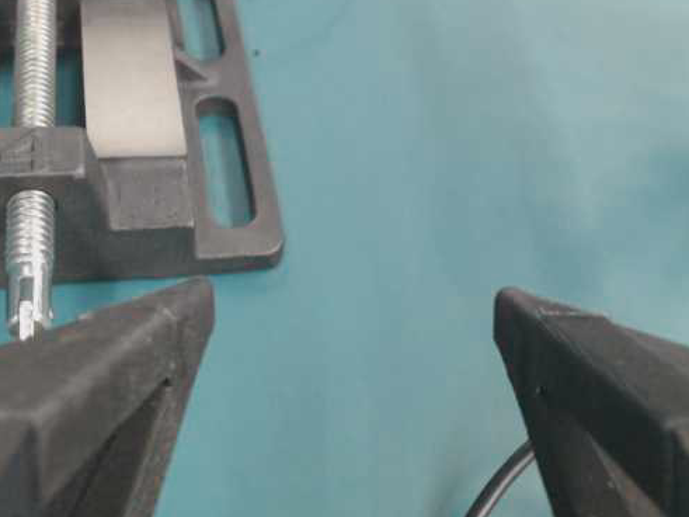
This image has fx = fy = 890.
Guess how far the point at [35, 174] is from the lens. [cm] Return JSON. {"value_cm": 26.6}
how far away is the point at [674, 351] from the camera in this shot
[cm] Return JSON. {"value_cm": 12.0}
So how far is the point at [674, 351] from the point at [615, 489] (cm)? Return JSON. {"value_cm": 2.4}
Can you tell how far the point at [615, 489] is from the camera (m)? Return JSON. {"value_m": 0.130}
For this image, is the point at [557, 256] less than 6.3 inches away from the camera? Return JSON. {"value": false}
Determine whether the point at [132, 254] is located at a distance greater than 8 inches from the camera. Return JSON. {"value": true}
